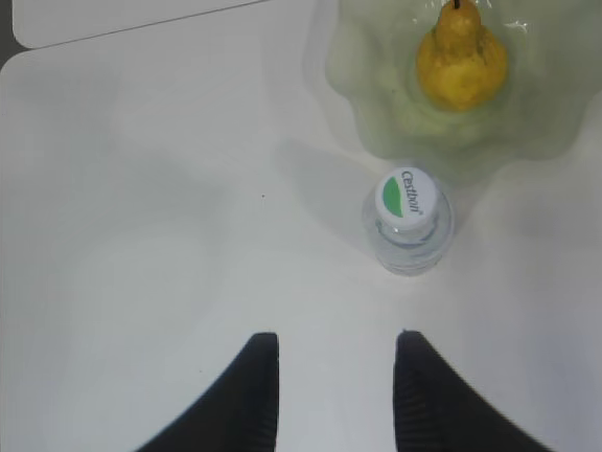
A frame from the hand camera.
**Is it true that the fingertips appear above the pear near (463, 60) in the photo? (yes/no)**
No.

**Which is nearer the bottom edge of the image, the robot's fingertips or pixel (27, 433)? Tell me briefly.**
Pixel (27, 433) is closer to the bottom edge than the robot's fingertips.

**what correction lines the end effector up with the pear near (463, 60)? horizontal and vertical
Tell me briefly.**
Approximately 9.9 cm right and 5.5 cm up.

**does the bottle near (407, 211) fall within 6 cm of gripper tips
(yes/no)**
No

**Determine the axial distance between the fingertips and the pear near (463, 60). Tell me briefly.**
Close to 30.8 cm.

